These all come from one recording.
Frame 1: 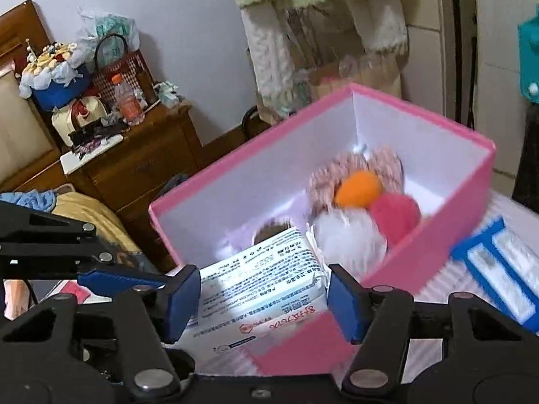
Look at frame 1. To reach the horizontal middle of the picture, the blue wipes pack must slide left.
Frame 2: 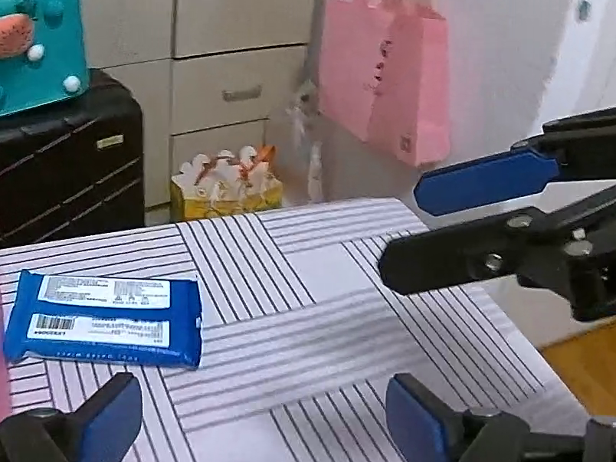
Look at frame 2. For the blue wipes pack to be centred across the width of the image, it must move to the right.
